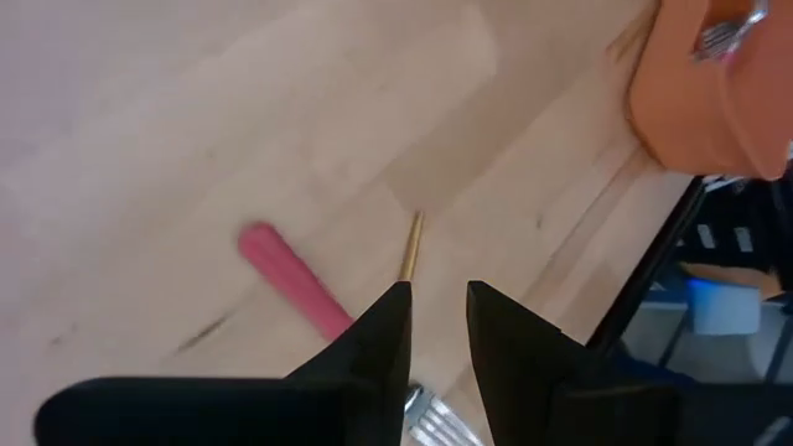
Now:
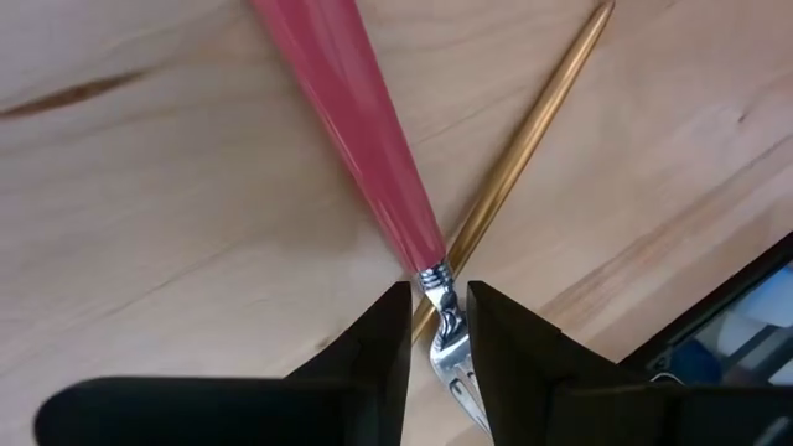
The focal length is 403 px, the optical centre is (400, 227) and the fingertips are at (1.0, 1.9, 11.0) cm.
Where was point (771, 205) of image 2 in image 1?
[601, 261]
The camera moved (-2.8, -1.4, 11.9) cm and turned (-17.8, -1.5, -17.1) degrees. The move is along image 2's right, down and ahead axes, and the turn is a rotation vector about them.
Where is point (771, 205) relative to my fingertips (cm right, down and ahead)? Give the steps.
Same point in image 1: (601, 261)
Lens distortion: small
With the camera's turn undone = (601, 261) rotated by (17.8, 1.5, 17.1) degrees = (614, 197)
Parallax in x = 614 − 771 = -157 px
Pixels from centre = 614 − 400 = 214 px
Depth = (focal length × move right − pixels from centre × move ahead) / parallax = (403 × (-2.8) − 214 × 11.9) / (-157) = (-1128.4 − 2546.6) / (-157) = -3675 / (-157) = 23.4 cm
Right of the camera ≈ 21.9 cm
Down from the camera ≈ -1.3 cm
From the fingertips = (right, down, depth) − fingertips = (21.9, -1.3, 23.4) − (1.0, 1.9, 11.0) = (20.9, -3.2, 12.4) cm
Between the fingers? no
